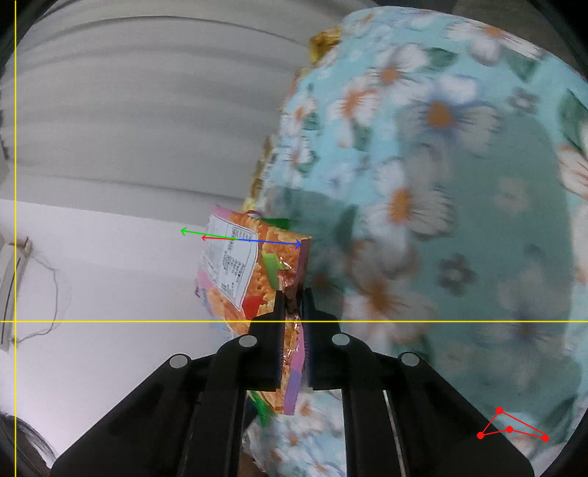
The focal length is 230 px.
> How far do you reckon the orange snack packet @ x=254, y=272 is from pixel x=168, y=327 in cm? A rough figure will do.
approximately 154 cm
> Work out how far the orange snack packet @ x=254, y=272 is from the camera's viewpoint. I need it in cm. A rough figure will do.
approximately 14 cm
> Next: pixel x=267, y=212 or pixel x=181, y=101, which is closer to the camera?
pixel x=267, y=212
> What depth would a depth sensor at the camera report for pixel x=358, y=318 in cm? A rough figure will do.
approximately 14 cm
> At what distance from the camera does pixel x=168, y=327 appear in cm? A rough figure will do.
approximately 131 cm
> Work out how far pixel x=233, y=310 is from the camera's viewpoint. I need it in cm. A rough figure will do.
approximately 16 cm
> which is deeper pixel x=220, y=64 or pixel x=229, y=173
pixel x=229, y=173
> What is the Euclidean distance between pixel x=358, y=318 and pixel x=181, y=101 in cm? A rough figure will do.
approximately 105 cm
